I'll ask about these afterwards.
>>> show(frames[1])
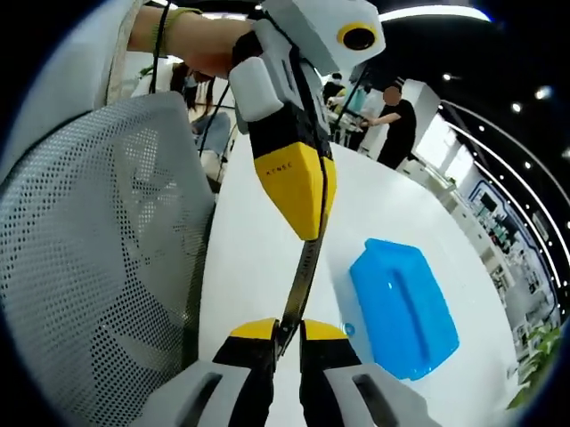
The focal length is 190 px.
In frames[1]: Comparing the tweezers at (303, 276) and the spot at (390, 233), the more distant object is the spot at (390, 233).
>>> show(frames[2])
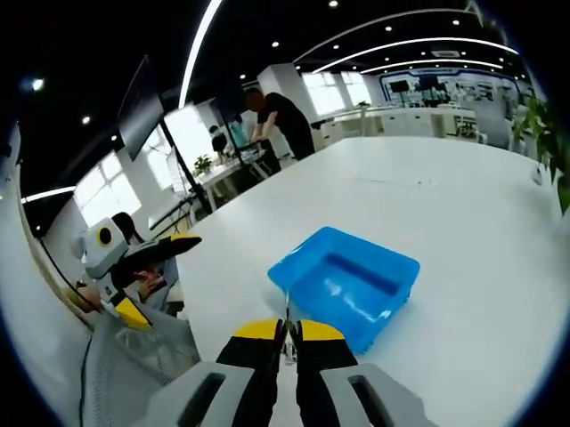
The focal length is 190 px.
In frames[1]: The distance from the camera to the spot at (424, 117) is 104 inches.
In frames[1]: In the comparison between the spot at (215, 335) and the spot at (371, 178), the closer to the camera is the spot at (215, 335).
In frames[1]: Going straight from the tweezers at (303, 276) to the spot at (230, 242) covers 5 inches.
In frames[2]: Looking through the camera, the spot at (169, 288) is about 30 inches away.
